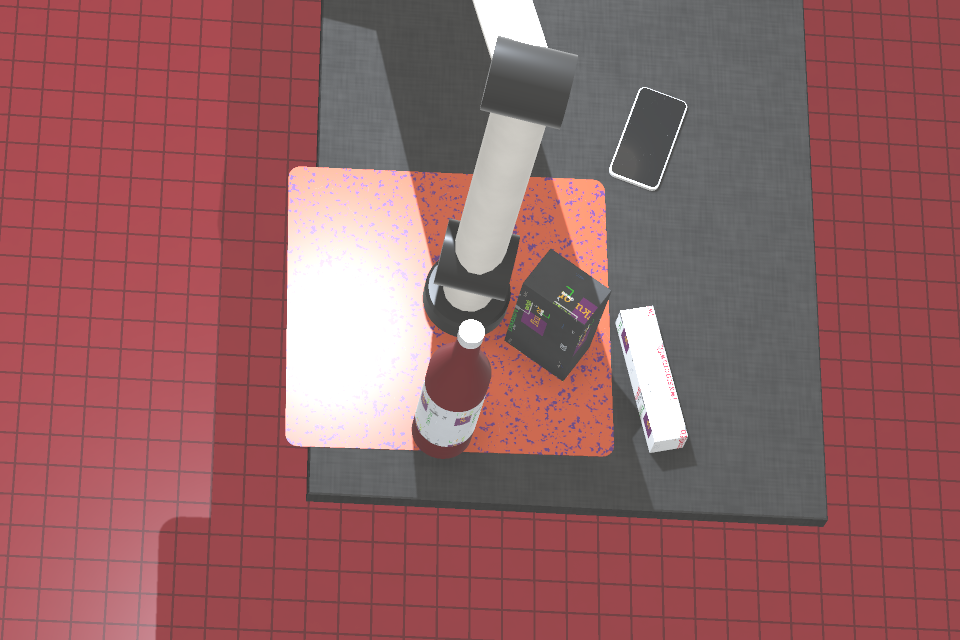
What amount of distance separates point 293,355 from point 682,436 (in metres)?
0.49

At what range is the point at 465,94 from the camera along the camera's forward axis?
3930mm

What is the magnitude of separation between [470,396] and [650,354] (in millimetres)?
320

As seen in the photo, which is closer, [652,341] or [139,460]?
[652,341]

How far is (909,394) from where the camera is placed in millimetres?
4854

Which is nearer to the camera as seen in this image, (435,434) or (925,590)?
(435,434)

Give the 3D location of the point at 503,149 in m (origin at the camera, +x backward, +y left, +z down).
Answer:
(-3.352, -0.026, -0.191)

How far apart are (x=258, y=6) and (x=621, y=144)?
49.17 inches

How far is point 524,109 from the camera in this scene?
10.631 feet

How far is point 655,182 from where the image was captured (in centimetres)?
390.2

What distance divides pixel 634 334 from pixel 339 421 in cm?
38.8

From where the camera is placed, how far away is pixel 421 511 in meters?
4.66

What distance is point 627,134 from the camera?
3927mm

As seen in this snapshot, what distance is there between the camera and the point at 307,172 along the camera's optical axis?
12.638 ft

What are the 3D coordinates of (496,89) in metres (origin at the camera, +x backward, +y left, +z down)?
(-3.229, -0.018, -0.248)

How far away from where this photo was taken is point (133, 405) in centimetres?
467.5

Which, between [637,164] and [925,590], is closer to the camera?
[637,164]
